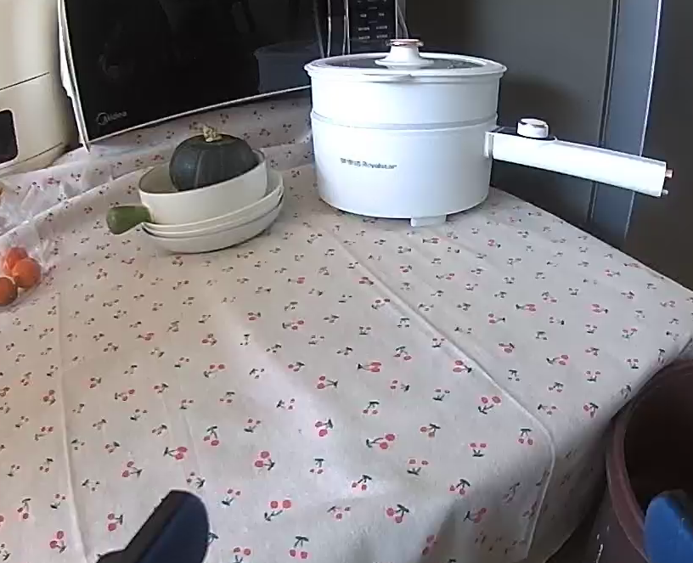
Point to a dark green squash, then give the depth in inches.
x=215, y=161, 21.6 inches
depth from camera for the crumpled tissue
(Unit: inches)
not in view
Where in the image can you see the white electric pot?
x=406, y=134
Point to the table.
x=245, y=410
